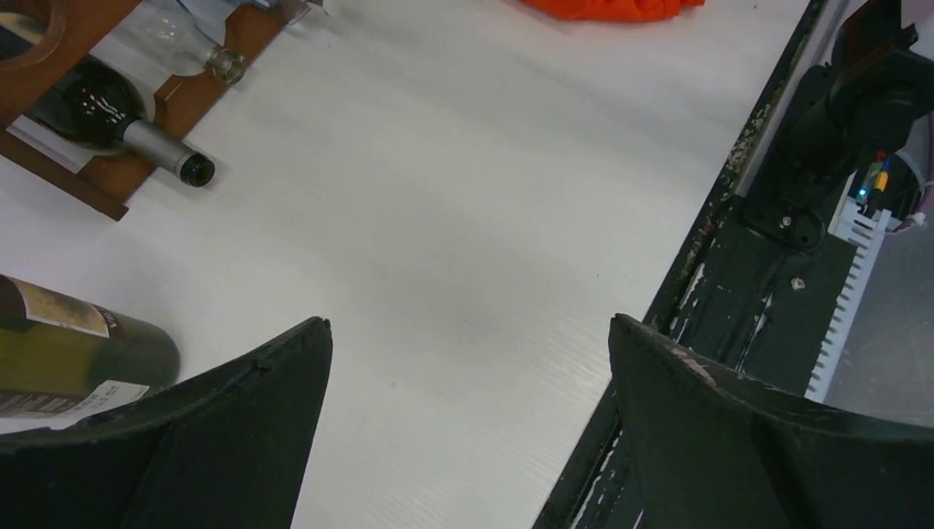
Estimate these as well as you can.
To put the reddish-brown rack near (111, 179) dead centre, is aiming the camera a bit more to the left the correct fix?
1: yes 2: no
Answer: 1
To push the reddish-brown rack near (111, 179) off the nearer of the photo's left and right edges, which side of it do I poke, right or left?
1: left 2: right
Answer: 2
